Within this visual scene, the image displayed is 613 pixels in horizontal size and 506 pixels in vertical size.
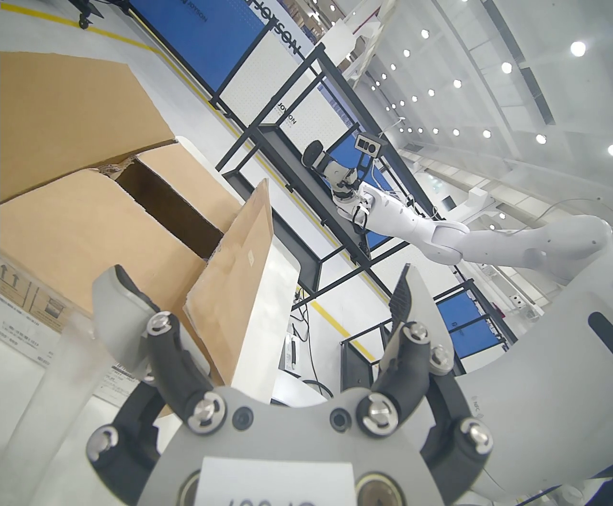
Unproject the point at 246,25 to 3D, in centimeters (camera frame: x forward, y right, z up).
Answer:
(236.7, -50.9, 255.1)

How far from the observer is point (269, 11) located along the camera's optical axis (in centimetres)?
228.0

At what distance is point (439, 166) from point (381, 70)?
112.83 inches

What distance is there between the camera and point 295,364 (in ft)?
4.355

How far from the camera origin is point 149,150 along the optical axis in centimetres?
28.9

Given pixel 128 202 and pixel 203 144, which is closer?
pixel 128 202

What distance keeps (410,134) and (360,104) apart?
681.4 centimetres

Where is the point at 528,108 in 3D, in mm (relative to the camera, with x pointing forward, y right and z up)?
(4126, 4727, 2980)

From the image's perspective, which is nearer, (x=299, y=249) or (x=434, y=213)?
(x=434, y=213)

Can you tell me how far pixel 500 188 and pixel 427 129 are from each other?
2.380 metres

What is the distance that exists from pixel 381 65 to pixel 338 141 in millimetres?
4643

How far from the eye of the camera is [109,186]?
22.3 centimetres

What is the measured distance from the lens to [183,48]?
255.8 centimetres

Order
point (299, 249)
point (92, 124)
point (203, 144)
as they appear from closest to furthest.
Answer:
point (92, 124) → point (299, 249) → point (203, 144)

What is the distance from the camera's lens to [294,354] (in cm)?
136.5

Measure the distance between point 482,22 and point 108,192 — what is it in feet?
21.269

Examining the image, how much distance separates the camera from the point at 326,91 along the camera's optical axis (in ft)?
8.538

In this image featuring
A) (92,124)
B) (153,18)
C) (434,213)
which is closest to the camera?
(92,124)

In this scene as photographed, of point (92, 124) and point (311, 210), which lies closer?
point (92, 124)

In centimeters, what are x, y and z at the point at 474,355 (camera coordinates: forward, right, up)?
(404.5, 334.4, -181.1)

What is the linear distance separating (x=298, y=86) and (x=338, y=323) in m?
2.656

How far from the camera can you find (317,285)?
1293mm

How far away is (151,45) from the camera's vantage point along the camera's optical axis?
2415 mm
